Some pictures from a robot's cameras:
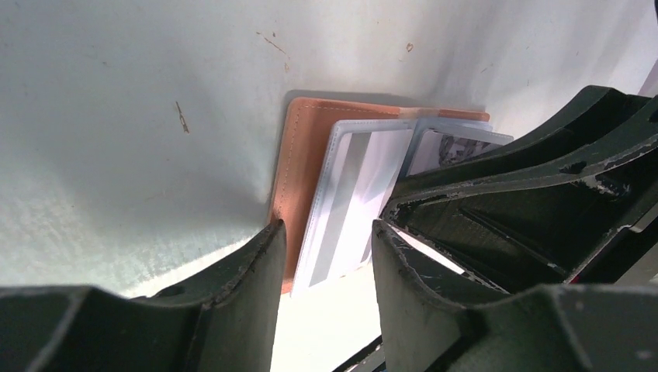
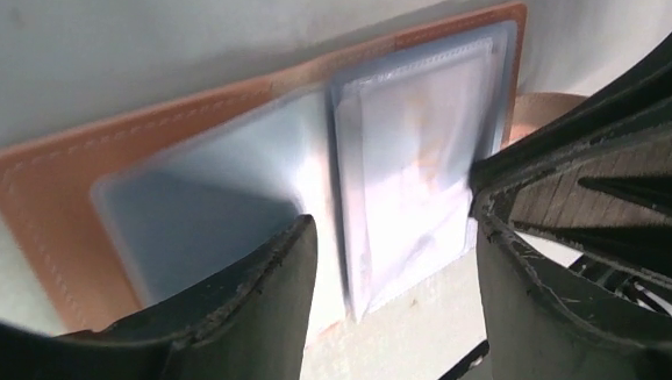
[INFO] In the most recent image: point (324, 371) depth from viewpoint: 8.4 in.
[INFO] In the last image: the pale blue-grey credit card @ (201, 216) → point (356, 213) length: 2.0 in.
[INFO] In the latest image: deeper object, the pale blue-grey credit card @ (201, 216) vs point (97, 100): The pale blue-grey credit card @ (201, 216).
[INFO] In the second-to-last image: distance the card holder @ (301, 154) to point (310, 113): 0.7 in.
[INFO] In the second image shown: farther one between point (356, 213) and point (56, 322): Point (356, 213).
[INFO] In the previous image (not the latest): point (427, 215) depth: 6.5 in.
